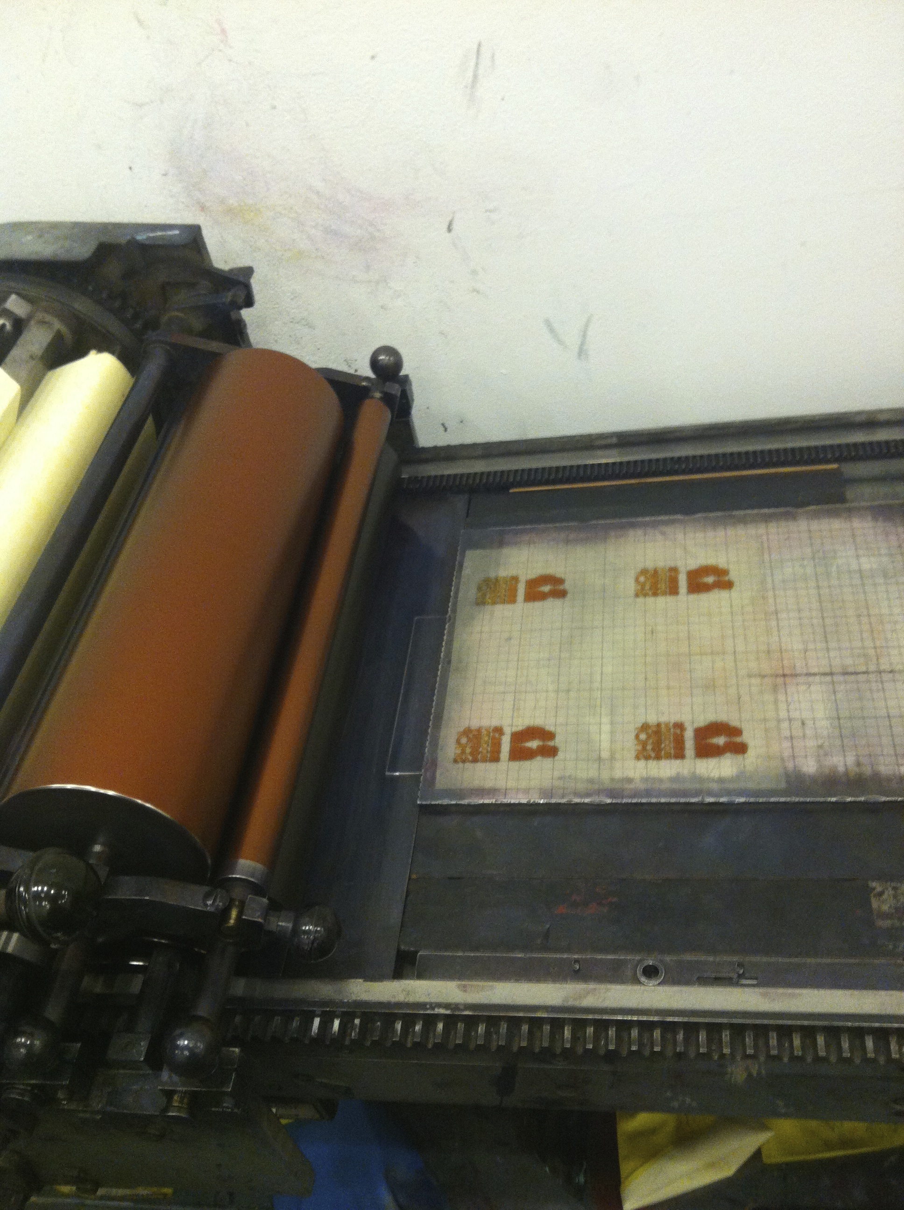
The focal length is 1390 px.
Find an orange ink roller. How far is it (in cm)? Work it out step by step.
Position in the image: (307, 661)
Opposite edges: (246, 879), (377, 399)
Apparent size = √((377 − 246)² + (879 − 399)²) = 498 px
Actual size ≈ 44.0 cm
Distance = focal length × actual size ÷ apparent size = 1390 × 44.0 ÷ 498 = 122.8 cm
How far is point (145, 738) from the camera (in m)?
1.093
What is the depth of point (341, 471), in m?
1.413
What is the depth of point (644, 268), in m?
1.543
